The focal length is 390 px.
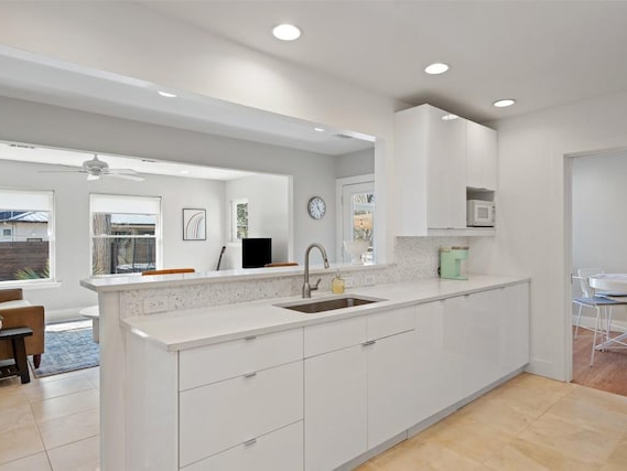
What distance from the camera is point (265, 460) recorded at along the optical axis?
1747mm

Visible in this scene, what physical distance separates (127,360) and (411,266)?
2.37m

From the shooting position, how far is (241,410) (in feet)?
5.50

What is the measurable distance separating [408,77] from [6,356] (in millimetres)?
4325

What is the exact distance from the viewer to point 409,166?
3.16m

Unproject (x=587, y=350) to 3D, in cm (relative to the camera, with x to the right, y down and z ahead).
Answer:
(309, 129, 435)

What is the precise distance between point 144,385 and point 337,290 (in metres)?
1.35

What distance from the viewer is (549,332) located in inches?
137

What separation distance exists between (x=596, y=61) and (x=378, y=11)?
1.60 m

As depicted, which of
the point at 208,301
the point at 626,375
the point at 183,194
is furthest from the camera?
the point at 183,194

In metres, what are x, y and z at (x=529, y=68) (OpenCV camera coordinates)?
(1.48, -1.14, 2.66)

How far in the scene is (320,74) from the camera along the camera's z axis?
275 centimetres

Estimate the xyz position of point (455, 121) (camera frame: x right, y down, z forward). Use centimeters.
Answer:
(120, -95, 328)

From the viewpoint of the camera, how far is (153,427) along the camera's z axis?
5.43ft

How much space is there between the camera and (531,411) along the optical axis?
2819mm

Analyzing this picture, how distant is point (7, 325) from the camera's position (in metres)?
3.90

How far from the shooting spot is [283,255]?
6.33m

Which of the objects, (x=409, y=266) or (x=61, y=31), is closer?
(x=61, y=31)

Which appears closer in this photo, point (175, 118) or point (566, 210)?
point (566, 210)

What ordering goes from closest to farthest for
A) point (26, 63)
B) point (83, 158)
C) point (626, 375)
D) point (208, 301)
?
point (208, 301) → point (26, 63) → point (626, 375) → point (83, 158)

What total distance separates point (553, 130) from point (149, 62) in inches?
129

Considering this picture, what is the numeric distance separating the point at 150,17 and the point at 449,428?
3002 millimetres

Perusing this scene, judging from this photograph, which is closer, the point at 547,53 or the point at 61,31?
the point at 61,31
